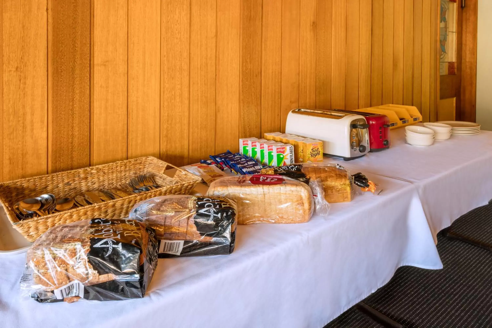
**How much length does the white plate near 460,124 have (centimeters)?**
Best guess, 18.7 centimeters.

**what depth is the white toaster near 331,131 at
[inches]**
About 84.6 inches.

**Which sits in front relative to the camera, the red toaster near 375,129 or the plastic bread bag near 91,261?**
The plastic bread bag.

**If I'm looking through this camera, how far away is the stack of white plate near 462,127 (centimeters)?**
256.5 centimeters.

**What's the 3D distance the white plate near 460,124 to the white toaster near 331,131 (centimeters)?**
Estimated: 80.4 centimeters.

